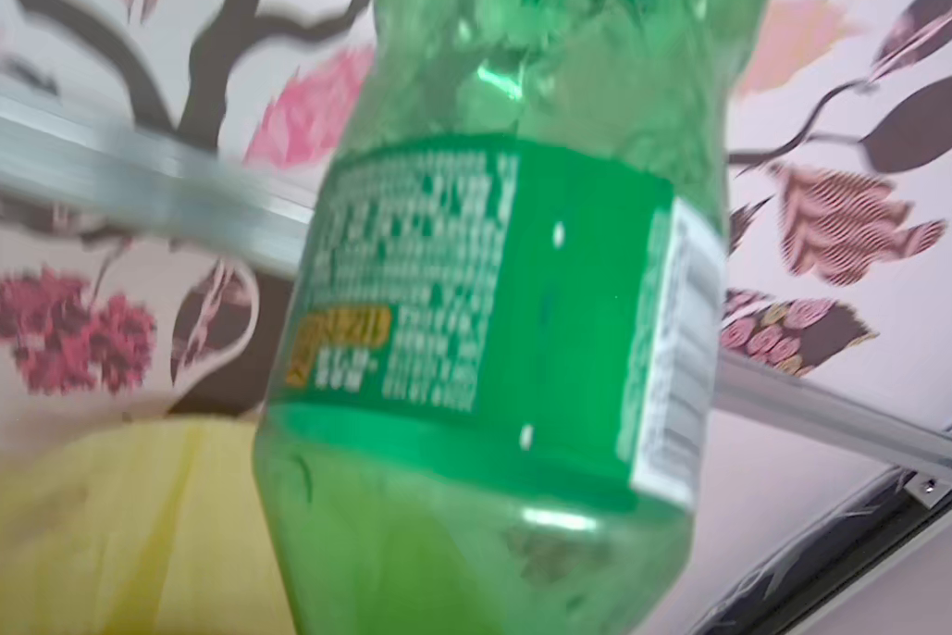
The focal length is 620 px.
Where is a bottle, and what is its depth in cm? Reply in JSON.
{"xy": [477, 449], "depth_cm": 6.2}
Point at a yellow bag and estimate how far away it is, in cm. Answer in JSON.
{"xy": [52, 572], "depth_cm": 32.3}
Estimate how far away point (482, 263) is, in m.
0.066
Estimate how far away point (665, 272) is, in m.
0.068
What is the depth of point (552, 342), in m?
0.064
